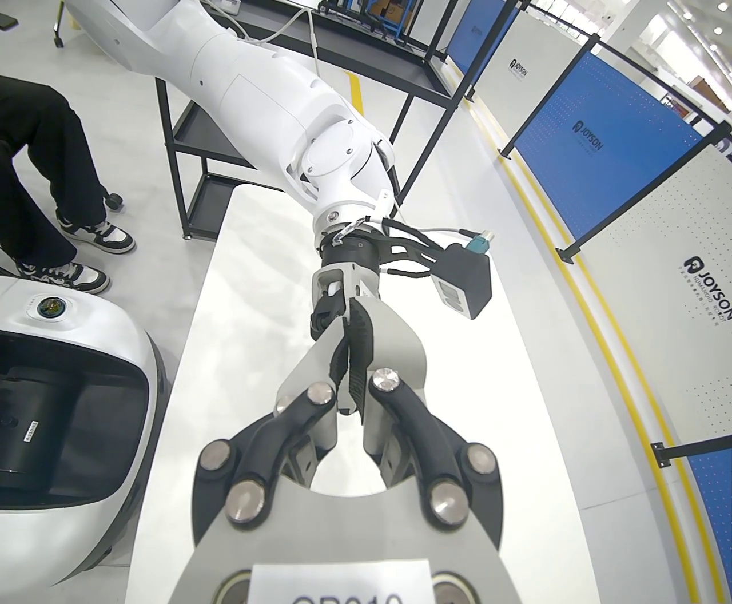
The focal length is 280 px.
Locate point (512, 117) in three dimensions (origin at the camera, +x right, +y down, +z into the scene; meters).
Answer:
(0.908, -1.063, 1.751)

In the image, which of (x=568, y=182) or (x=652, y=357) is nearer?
(x=652, y=357)

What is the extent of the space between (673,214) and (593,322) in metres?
0.56

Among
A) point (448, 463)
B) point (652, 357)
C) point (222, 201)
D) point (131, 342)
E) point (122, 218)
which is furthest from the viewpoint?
point (652, 357)

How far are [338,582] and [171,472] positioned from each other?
30.6cm

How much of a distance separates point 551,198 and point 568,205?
0.338 feet

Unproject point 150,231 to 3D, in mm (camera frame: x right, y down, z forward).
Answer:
(-647, -160, 803)

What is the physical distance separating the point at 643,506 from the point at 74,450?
170.7cm

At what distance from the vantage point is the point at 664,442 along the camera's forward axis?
109.0cm

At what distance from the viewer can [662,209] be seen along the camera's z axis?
114.7 cm

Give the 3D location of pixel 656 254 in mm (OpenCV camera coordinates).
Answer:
(1254, -132, 1162)

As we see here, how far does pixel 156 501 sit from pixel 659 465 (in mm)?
1713

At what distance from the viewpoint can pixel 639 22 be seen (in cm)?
264.2

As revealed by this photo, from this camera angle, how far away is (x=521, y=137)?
1.70 metres

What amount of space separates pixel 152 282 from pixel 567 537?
100.7 cm

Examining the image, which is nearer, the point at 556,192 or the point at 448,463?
the point at 448,463

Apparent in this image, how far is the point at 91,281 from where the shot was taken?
640 mm

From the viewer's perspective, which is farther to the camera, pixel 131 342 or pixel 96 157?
pixel 96 157

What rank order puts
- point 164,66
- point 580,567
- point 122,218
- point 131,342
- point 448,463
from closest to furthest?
point 448,463, point 164,66, point 580,567, point 131,342, point 122,218

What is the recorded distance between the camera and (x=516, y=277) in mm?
1292

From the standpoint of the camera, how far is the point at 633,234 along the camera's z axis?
1.24m

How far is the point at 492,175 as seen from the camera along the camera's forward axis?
1.67 metres

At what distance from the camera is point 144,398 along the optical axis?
492 millimetres
